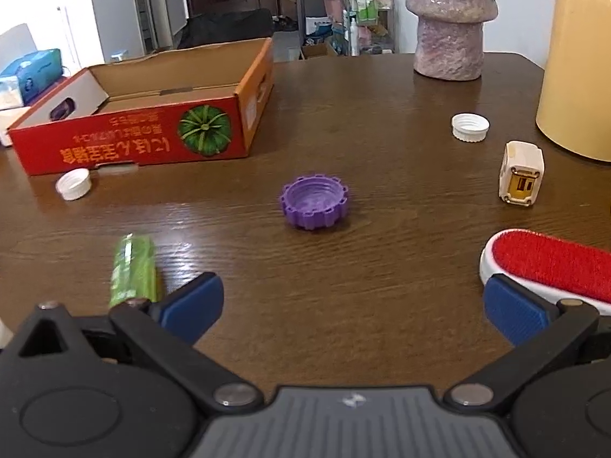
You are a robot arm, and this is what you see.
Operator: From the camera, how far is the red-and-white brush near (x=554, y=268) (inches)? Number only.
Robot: 9.2
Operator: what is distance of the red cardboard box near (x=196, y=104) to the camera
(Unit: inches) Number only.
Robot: 14.4
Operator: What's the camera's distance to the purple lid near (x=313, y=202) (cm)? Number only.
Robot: 31.6
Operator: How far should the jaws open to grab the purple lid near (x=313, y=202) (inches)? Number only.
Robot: 2.1
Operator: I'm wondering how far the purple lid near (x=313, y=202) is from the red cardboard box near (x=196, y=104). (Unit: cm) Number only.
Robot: 16.0
